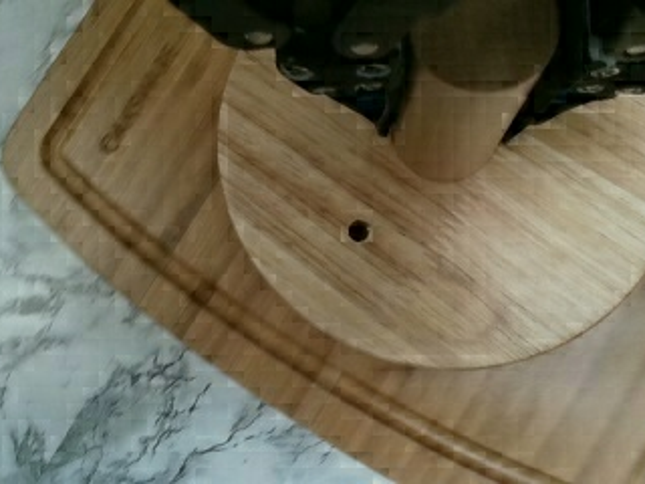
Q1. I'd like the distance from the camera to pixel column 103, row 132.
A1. 0.250 meters.

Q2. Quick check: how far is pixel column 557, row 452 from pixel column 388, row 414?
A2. 0.061 meters.

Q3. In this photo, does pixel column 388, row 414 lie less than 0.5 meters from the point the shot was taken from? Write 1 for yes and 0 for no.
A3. 1

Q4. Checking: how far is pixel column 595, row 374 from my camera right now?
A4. 0.222 meters.

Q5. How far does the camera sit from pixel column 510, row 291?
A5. 0.184 meters.

